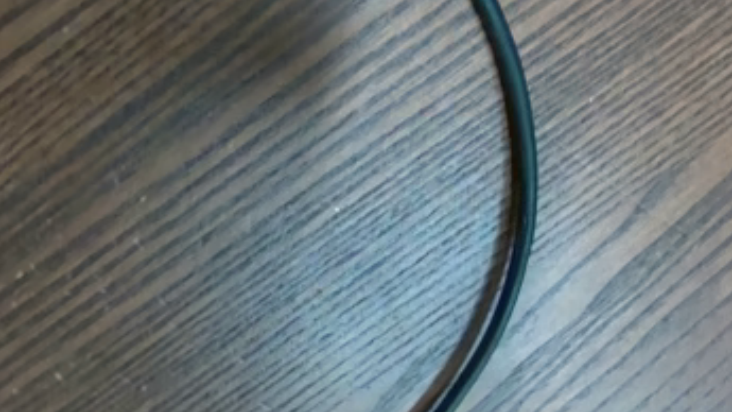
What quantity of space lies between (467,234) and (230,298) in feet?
0.18

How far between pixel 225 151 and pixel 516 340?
90 mm

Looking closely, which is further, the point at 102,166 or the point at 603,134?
the point at 603,134

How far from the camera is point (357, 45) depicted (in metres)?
0.14

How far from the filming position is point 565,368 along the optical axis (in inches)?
7.31

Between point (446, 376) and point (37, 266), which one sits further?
point (446, 376)

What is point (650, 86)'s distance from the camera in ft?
0.52

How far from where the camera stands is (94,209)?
13.9 centimetres

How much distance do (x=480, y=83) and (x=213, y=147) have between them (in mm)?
58

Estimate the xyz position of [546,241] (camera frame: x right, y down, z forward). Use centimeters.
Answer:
(4.4, 0.9, 16.8)

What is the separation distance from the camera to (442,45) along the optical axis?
143mm

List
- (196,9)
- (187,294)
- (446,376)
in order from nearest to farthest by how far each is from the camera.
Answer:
(196,9)
(187,294)
(446,376)

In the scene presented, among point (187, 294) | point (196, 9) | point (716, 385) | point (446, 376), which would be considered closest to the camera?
point (196, 9)

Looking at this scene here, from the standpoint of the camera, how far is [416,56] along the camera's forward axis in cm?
14.3

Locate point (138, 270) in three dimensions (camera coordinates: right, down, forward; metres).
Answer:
(-0.048, 0.014, 0.146)

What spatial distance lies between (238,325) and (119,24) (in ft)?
0.23

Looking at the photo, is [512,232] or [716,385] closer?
[512,232]

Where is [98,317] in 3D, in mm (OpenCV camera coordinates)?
(-57, 24, 148)

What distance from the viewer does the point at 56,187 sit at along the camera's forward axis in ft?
0.45

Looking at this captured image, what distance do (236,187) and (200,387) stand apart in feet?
0.16

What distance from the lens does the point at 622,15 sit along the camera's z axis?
150 millimetres

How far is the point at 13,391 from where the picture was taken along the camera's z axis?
0.15 metres
